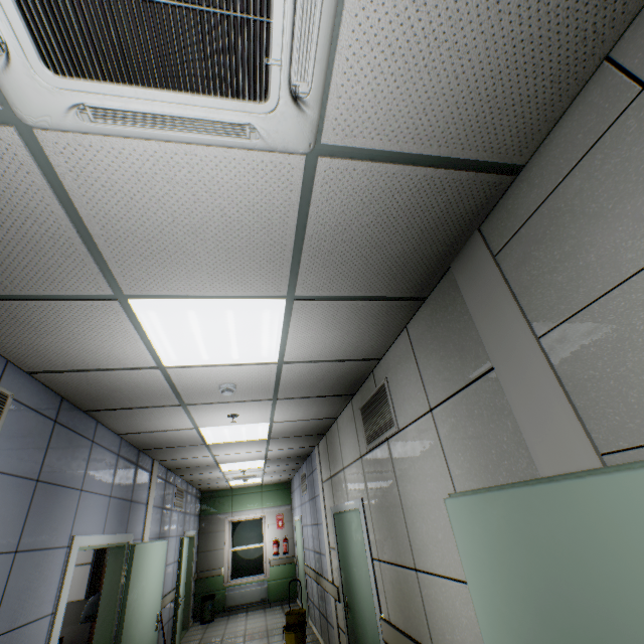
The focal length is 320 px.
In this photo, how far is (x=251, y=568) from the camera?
33.1 feet

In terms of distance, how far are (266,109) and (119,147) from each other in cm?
57

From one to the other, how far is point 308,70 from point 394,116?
374 mm

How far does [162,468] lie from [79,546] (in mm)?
3143

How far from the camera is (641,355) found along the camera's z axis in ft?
3.45

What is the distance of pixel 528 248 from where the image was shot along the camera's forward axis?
147 centimetres

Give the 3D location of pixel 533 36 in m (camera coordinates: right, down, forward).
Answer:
(0.69, -0.93, 1.05)

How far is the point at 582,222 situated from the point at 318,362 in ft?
7.28

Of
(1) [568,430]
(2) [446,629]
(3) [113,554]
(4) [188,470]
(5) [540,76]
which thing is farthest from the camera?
(4) [188,470]

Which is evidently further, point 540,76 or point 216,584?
point 216,584

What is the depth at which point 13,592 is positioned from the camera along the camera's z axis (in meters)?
2.39

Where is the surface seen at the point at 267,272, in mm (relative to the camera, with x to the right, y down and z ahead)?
(-319, -289, 1871)

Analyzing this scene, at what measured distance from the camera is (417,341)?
2.50m

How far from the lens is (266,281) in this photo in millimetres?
1938

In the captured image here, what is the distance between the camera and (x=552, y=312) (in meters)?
1.36

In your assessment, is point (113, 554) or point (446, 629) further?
point (113, 554)

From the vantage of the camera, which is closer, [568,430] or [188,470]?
[568,430]

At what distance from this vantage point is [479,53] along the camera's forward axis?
3.53ft

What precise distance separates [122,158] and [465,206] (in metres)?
1.54

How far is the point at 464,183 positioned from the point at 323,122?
28.9 inches

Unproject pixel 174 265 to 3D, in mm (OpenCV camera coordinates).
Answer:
(-793, -306, 1732)

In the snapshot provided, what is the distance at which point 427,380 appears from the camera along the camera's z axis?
92.9 inches

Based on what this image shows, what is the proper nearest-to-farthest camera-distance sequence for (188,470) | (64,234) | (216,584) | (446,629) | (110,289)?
(64,234) < (110,289) < (446,629) < (188,470) < (216,584)
